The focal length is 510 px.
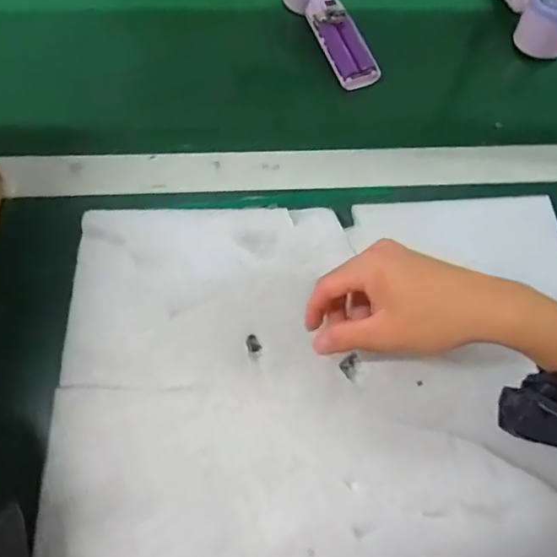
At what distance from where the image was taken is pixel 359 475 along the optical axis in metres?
0.357

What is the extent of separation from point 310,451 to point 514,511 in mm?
137

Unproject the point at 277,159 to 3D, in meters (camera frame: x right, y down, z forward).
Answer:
(-0.001, -0.110, 0.458)

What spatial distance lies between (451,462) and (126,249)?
0.286 meters

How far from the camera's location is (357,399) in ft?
1.242

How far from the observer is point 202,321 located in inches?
15.71

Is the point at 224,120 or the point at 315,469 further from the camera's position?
the point at 224,120

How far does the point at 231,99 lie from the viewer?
595 mm

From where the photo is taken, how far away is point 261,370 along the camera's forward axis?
15.20 inches

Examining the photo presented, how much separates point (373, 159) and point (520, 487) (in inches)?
11.24

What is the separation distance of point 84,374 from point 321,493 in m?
0.187

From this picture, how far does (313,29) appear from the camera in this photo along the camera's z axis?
1.636ft

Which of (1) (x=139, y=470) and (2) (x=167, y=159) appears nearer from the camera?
(1) (x=139, y=470)

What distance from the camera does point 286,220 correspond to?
16.80 inches

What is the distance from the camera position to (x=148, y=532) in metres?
0.350

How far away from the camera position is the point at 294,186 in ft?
1.496

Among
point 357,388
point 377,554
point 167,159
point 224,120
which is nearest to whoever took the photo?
point 377,554

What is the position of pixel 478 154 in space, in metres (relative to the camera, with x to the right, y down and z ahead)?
(0.193, -0.121, 0.474)

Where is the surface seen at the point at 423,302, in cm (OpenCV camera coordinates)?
(9.2, 1.5, 32.2)

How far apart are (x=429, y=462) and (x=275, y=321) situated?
0.146 meters

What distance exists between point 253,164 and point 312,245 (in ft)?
0.331

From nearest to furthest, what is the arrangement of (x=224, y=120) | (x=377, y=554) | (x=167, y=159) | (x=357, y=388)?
(x=377, y=554) → (x=357, y=388) → (x=167, y=159) → (x=224, y=120)

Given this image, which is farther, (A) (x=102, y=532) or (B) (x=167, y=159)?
(B) (x=167, y=159)
